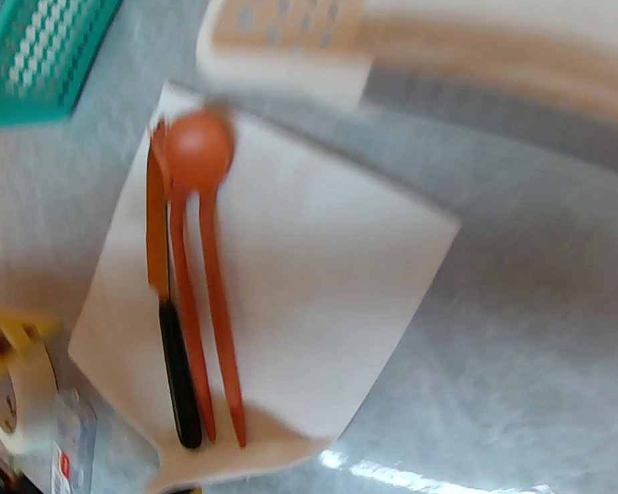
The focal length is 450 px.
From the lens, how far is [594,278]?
14.2cm

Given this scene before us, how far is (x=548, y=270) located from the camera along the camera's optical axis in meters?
0.152

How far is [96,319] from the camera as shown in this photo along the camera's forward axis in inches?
11.12

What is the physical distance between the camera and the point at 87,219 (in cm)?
29.5

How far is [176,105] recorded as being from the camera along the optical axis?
0.254 m

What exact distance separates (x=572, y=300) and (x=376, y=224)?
0.087 metres

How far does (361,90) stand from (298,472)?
177 millimetres

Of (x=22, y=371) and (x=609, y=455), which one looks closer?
(x=609, y=455)

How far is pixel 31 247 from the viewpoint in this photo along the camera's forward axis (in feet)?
1.132

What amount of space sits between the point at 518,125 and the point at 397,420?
13.5cm

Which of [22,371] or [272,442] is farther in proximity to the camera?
[22,371]

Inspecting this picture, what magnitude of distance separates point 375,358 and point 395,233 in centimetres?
5.3

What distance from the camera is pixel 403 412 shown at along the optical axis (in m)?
0.177

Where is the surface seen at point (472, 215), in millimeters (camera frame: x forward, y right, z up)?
(168, 65, 13)

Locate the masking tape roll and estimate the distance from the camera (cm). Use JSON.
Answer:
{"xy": [15, 389], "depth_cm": 29.0}

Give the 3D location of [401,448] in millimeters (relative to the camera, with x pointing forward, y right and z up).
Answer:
(175, 41, -85)

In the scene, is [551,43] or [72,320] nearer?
[551,43]

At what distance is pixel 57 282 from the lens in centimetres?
31.5
